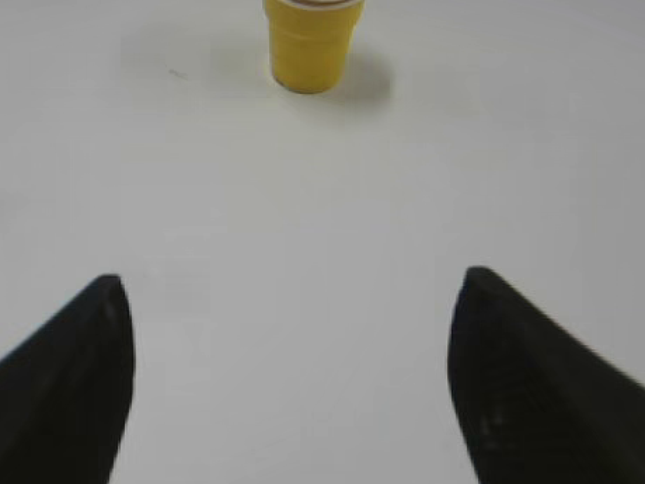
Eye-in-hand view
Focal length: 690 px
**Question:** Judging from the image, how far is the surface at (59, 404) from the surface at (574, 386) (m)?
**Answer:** 0.063m

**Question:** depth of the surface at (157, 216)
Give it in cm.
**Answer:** 37.8cm

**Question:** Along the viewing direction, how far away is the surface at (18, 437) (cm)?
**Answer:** 7.5cm

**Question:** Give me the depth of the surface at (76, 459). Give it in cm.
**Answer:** 9.5cm

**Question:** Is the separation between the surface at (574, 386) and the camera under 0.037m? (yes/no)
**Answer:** no

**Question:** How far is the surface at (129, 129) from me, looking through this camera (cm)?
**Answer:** 41.1cm

